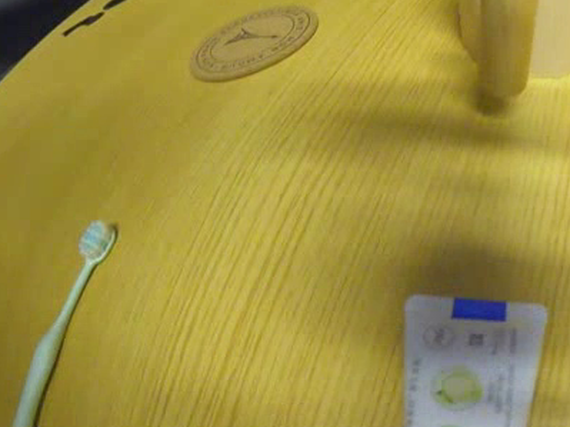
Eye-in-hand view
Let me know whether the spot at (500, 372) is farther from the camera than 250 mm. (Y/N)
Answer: N
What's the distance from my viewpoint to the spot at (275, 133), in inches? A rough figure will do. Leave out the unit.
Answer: 9
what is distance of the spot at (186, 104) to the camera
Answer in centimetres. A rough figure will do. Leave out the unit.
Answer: 28
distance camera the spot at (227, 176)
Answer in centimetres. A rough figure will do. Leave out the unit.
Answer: 23
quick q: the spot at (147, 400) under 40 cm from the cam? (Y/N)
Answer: Y
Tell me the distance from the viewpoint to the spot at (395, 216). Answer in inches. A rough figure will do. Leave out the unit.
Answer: 7
